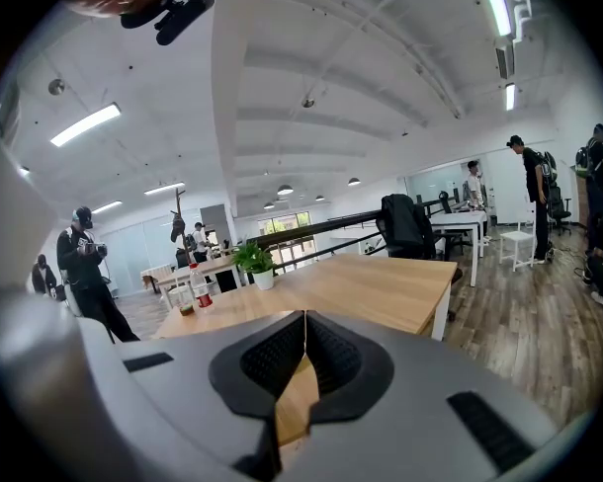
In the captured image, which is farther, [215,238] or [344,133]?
[215,238]

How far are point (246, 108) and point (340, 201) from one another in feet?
18.78

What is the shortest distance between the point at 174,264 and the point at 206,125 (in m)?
4.22

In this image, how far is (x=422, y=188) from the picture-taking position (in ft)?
15.49

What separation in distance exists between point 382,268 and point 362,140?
5754 mm

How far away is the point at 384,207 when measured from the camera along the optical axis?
1446 millimetres

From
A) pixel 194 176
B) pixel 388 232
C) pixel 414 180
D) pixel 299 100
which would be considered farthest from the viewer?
pixel 414 180

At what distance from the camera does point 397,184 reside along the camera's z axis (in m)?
5.33

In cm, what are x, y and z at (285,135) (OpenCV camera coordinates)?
(-48.9, -307.0, 381.2)

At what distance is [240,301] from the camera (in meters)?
0.63

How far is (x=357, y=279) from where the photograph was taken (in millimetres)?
636

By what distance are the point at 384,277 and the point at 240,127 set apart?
169.53 inches

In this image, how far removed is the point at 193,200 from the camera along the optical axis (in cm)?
448.2

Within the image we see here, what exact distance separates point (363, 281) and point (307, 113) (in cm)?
416.7

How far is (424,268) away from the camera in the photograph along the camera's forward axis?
1.782ft

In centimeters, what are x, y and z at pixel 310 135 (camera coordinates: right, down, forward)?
(27.5, -323.2, 401.3)

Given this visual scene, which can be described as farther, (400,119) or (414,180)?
(414,180)

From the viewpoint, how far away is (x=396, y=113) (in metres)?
3.05

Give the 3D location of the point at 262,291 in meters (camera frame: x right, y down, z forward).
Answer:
(-0.196, 0.255, 0.716)

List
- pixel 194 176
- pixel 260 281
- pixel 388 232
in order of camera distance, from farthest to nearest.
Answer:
pixel 194 176 → pixel 388 232 → pixel 260 281

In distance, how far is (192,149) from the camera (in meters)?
3.20

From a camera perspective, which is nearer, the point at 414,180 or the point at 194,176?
the point at 194,176

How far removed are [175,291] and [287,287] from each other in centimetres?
52.9
